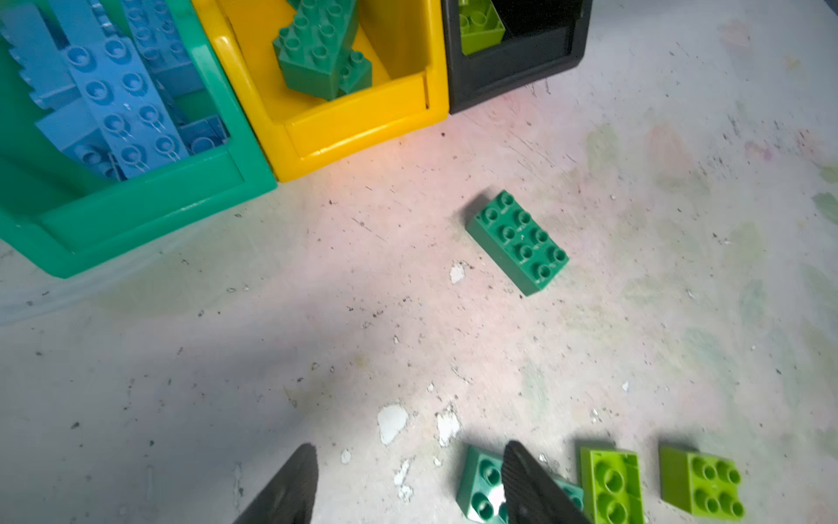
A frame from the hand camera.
**Question:** If this photo were printed mirror-reversed across a two-page spread, which page would the light blue lego at column 155, row 33 be on, left or right?
A. left
B. right
**Answer:** B

**Question:** Seen through the back of a slide of this image, which side holds the light blue lego at column 155, row 33, left or right?
A. right
B. left
**Answer:** A

**Question:** Gripper shoves the blue brick at column 120, row 95 sideways, camera view: which way does it go, right or left?
A. left
B. right
**Answer:** A

